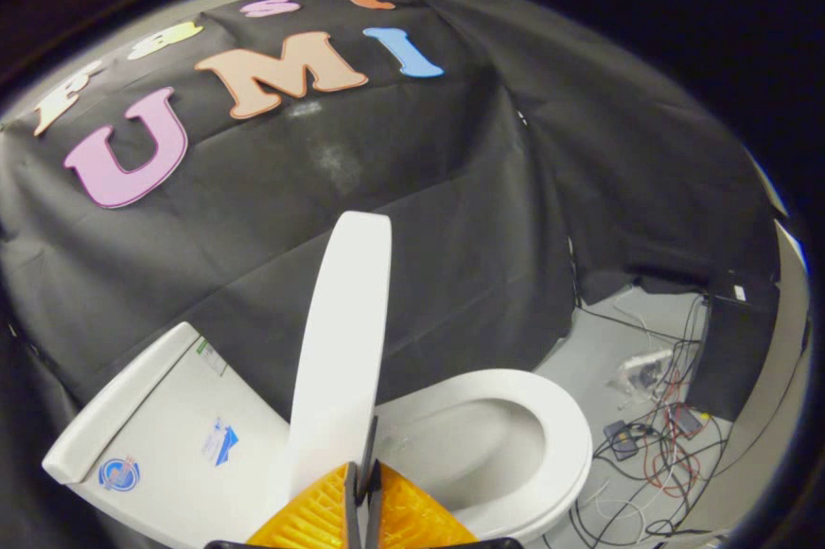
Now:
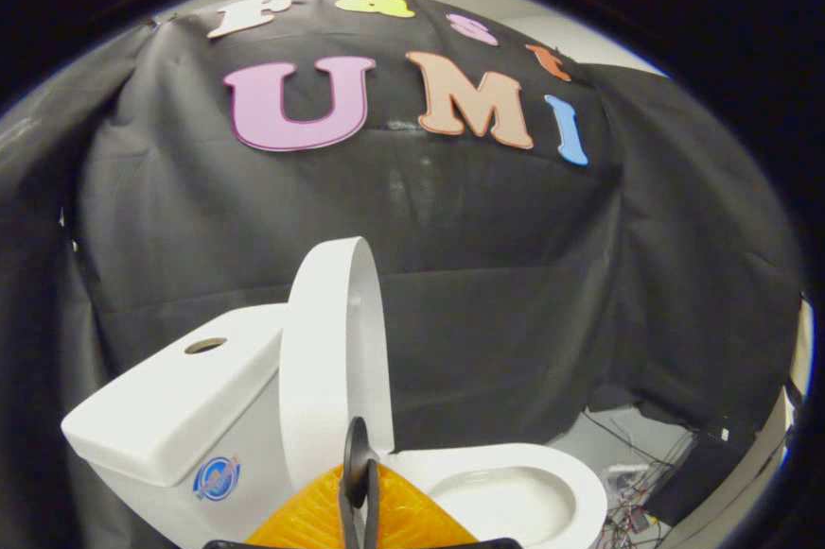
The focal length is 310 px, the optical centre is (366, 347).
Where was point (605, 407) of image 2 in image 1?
[602, 295]
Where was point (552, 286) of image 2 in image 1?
[470, 200]
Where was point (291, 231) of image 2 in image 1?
[177, 260]
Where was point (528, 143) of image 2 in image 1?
[360, 79]
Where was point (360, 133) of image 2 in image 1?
[191, 151]
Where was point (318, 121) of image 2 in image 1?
[151, 160]
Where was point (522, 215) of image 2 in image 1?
[391, 145]
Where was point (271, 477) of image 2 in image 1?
[184, 472]
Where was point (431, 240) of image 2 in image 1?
[304, 208]
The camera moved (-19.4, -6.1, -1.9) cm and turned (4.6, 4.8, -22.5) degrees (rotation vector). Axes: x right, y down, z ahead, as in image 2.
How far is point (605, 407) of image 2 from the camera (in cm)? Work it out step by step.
Match in image 1: (602, 295)
Lens distortion: too large to triangulate
Depth: about 106.3 cm
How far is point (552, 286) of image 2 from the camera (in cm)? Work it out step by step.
Match in image 1: (470, 200)
Lens distortion: too large to triangulate
Depth: about 78.9 cm
